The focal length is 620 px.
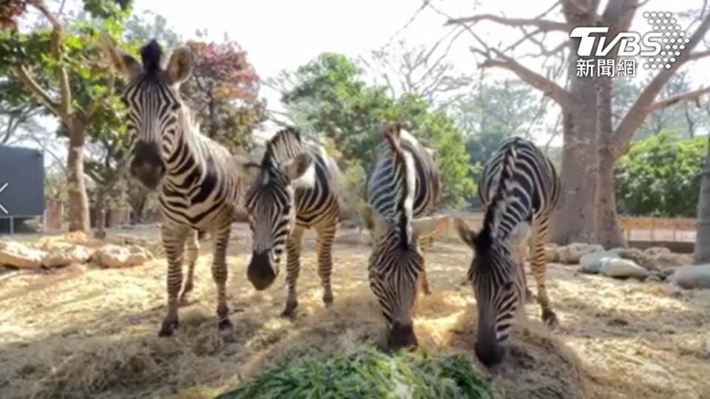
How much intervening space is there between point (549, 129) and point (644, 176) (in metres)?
3.58

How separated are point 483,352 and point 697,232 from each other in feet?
22.7

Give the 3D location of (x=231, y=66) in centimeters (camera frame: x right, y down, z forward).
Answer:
(-295, -318, 1484)

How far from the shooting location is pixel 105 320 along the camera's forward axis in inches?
207

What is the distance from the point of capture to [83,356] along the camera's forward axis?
12.4 ft

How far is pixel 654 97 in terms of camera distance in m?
11.1

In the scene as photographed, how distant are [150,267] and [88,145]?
15.2m

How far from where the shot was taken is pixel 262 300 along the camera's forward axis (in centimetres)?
580

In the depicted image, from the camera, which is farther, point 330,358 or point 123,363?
point 123,363

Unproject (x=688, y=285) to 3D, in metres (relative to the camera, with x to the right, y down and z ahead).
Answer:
(3.80, 0.98, 7.11)

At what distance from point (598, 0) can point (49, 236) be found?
10173 millimetres

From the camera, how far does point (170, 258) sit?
4676mm

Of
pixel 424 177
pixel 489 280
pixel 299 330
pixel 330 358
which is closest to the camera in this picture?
pixel 330 358

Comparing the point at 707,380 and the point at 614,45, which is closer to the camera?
the point at 707,380

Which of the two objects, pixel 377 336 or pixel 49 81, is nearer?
pixel 377 336

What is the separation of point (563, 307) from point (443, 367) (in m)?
3.61

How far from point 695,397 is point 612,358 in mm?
679

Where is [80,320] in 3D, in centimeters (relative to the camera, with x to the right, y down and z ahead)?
(-234, 103, 531)

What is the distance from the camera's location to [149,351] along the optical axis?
402 centimetres

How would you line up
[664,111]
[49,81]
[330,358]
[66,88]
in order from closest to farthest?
1. [330,358]
2. [66,88]
3. [49,81]
4. [664,111]

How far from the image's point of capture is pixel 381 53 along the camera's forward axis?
1856cm

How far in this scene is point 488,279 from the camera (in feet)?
11.2

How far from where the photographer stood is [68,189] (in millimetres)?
9938
